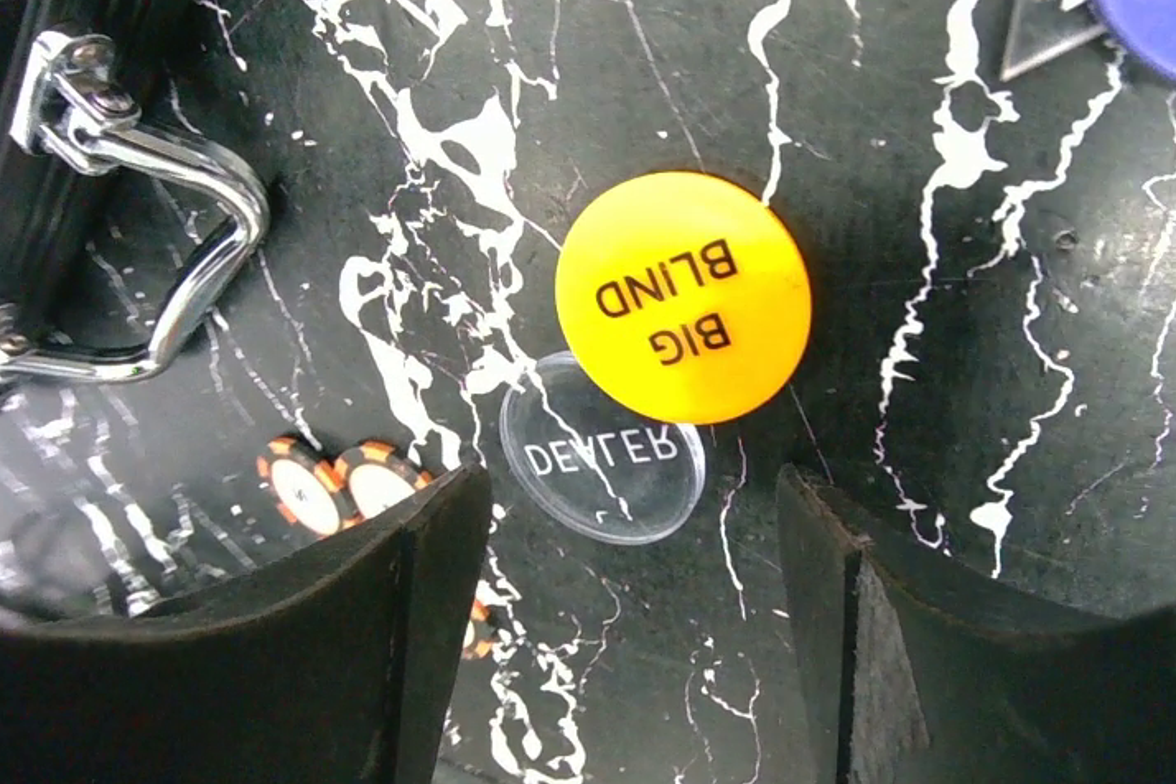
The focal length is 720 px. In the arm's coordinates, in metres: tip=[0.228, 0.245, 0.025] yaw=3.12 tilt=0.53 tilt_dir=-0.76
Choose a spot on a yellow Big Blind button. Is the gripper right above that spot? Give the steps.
Yellow Big Blind button: at (682, 287)
Going straight down, the gripper lands at: (656, 445)
Error right in the picture ≈ 0.009 m
Error up in the picture ≈ 0.042 m
Picture right, in the arm's axes = (cos(yaw), sin(yaw)) = (cos(3.12), sin(3.12)) = (-1.000, 0.022)
Picture up, in the arm's axes = (-sin(yaw), cos(yaw)) = (-0.022, -1.000)
Move = error right * picture right + error up * picture up = 0.009 * (-1.000, 0.022) + 0.042 * (-0.022, -1.000) = (-0.010, -0.042) m
New position = tip + move = (0.228, 0.245) + (-0.010, -0.042) = (0.218, 0.203) m
Distance to move = sqrt((-0.010)^2 + (-0.042)^2) = 0.043 m
Lined up (within 0.02 m)? 0.043 >= 0.02, so no
